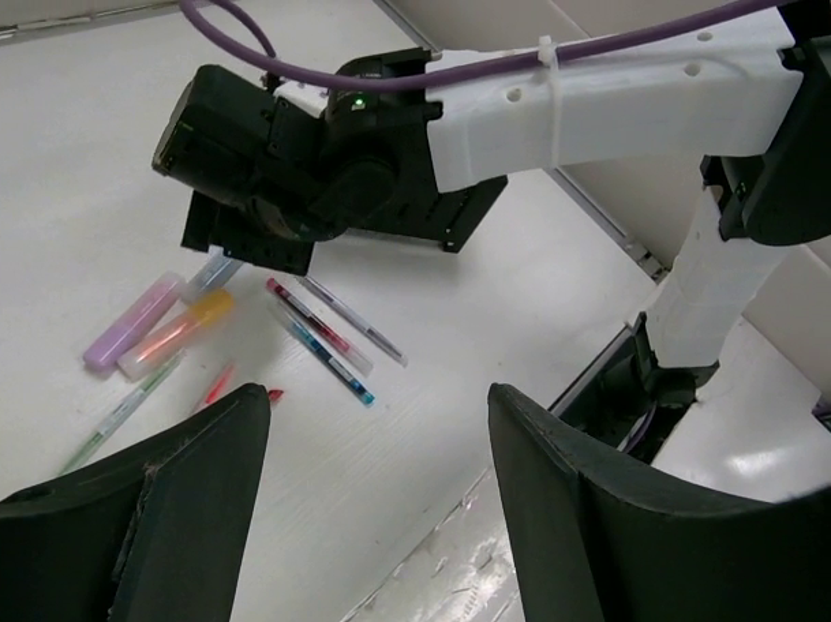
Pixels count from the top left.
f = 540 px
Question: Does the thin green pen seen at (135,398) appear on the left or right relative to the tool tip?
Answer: left

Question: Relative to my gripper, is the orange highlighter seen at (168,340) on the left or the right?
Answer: left

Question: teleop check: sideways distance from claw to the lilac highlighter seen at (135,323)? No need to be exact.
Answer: 23 centimeters to the left

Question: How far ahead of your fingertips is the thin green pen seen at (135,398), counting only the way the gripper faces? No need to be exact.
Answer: about 17 centimeters

